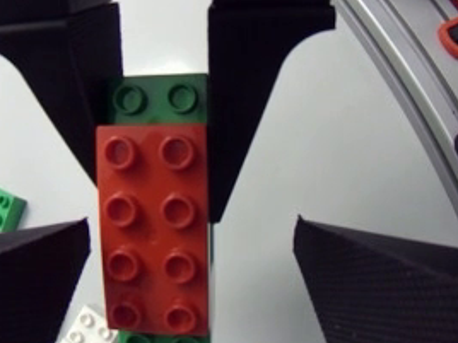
1. What does the red plastic brick at pixel (158, 234) measure across? A rough figure will do.
0.03 m.
2. How far from the red plastic brick at pixel (158, 234) is the green plastic brick at pixel (161, 101)? A rough figure will do.
0.04 m.
